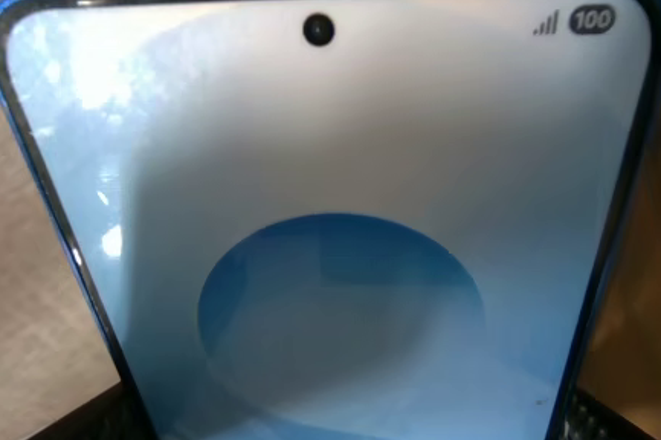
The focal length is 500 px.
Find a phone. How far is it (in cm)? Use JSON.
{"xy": [332, 152], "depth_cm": 6.4}
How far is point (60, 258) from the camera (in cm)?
8.6
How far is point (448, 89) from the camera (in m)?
0.06
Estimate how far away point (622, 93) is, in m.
0.06
